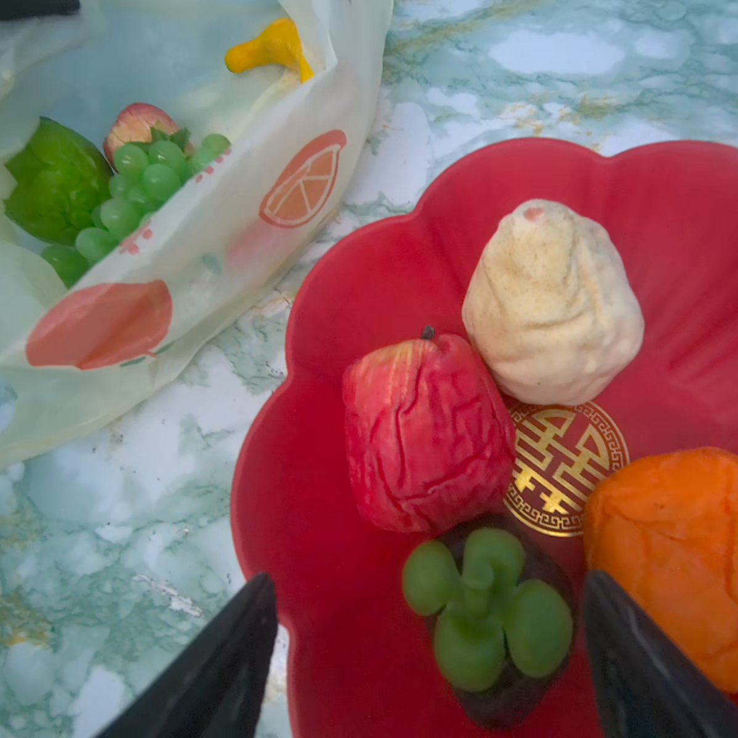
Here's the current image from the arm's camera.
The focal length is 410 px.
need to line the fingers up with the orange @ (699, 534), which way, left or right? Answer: Right.
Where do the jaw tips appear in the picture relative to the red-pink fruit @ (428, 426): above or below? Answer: Below.
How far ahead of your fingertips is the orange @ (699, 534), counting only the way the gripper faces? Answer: 2.6 centimeters.
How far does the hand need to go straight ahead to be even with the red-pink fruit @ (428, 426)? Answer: 5.2 centimeters.
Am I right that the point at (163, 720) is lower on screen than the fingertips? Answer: Yes.
